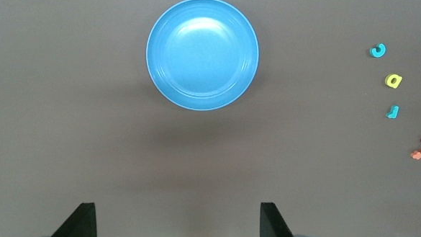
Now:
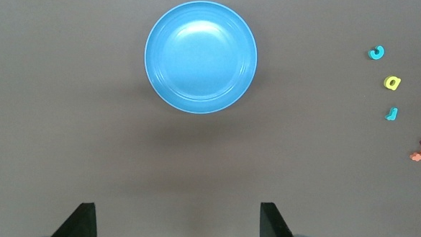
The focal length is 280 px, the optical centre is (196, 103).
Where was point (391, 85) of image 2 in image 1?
[392, 83]
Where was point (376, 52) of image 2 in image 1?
[378, 50]
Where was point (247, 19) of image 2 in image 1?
[249, 16]
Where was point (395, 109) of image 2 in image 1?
[396, 107]
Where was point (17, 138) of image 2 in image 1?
[18, 135]
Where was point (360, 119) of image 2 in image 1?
[361, 117]
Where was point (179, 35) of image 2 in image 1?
[181, 32]
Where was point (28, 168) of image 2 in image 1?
[28, 165]
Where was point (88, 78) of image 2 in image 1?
[89, 75]
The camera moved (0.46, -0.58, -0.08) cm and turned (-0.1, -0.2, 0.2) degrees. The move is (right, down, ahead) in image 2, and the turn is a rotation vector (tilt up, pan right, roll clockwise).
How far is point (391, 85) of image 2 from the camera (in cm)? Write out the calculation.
In image 1: (392, 83)
Lens distortion: small
Corrected for the turn = (392, 83) rotated by (0.1, 0.2, -0.2) degrees = (393, 82)
Disparity in y = 82 - 85 = -3 px, too small to triangulate
Estimated depth ~ 53.1 cm
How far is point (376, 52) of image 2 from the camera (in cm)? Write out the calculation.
In image 1: (378, 50)
Lens distortion: small
Corrected for the turn = (378, 50) rotated by (0.1, 0.2, -0.2) degrees = (379, 49)
Disparity in x = 379 - 376 = 3 px, too small to triangulate
Estimated depth ~ 51.2 cm
